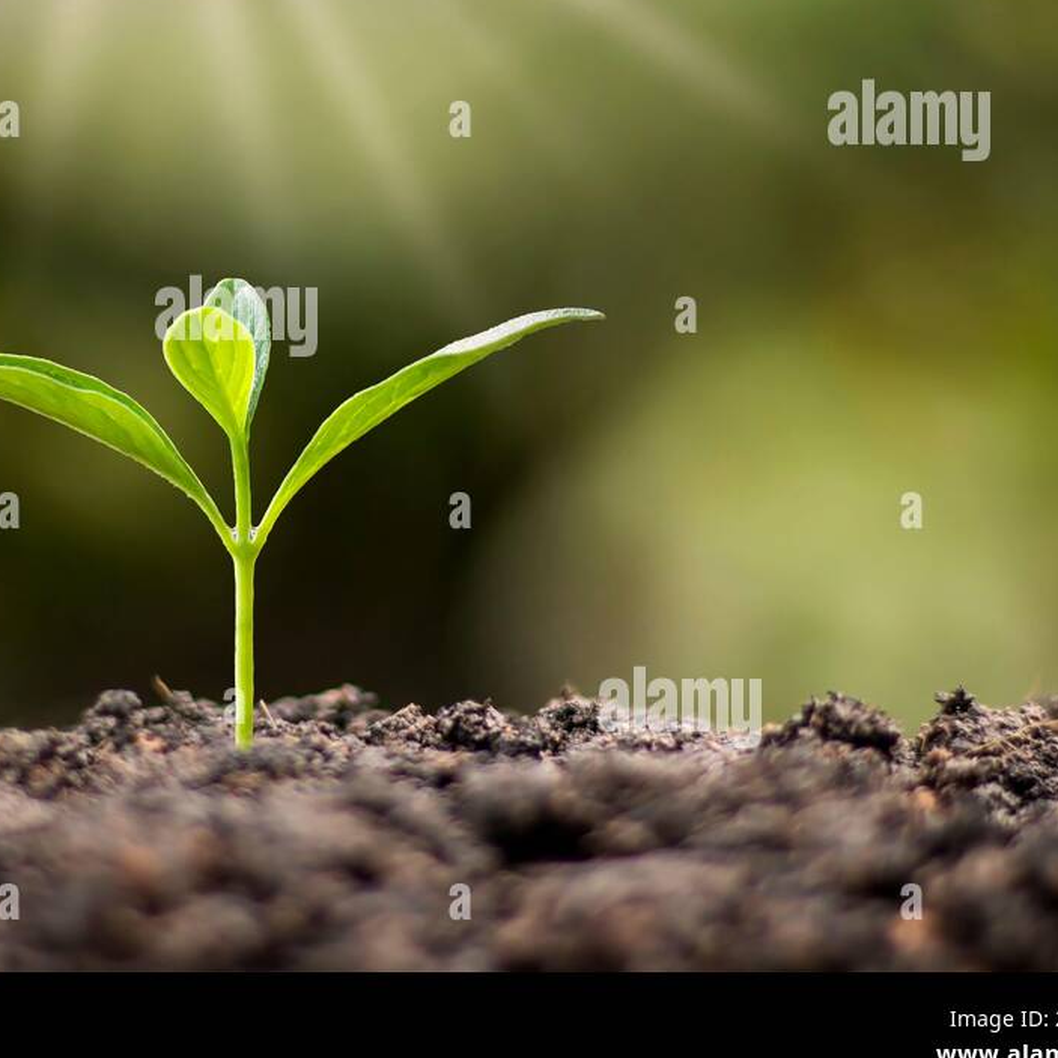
Input: How far is the plant stem @ column 244, row 593 located from the green leaf @ column 401, row 395? (Unit: inches) Just the number.
Output: 0.9
Input: Pixel column 237, row 894 or the green leaf @ column 401, row 395: which one is nearer the camera?
Output: pixel column 237, row 894
Input: Which of pixel column 915, row 899 and the plant stem @ column 244, row 593 is at the greater distance from the camera?
Output: plant stem @ column 244, row 593
